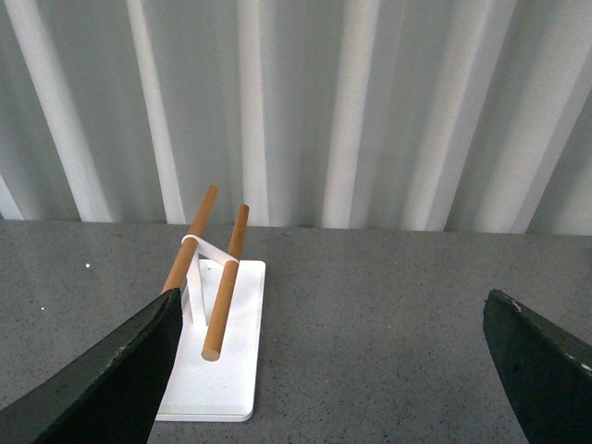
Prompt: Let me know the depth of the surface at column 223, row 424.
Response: The z-distance from the camera to the surface at column 223, row 424 is 35.9 cm.

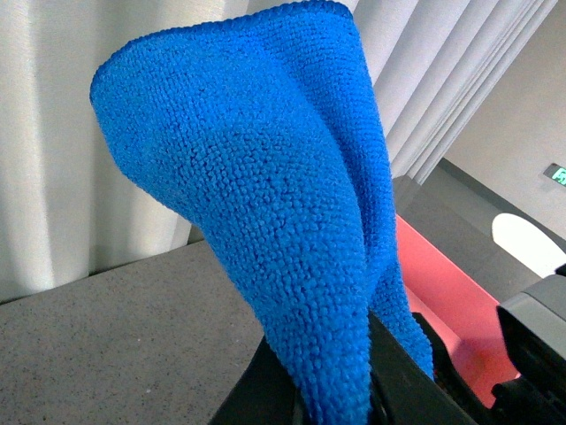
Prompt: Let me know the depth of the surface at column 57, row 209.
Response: The z-distance from the camera to the surface at column 57, row 209 is 37.1 cm.

